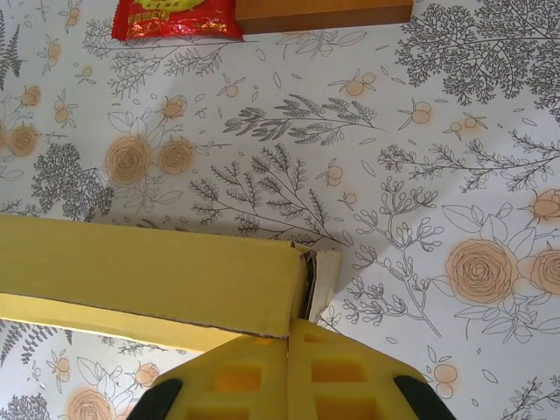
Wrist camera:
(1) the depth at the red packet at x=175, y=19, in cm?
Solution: 25.3 cm
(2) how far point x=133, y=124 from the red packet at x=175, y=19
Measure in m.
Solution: 0.085 m
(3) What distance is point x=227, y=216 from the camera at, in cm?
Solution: 24.4 cm
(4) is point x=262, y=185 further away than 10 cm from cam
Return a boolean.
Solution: true
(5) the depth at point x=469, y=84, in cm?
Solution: 21.9 cm
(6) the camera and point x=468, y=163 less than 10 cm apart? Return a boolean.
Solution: false
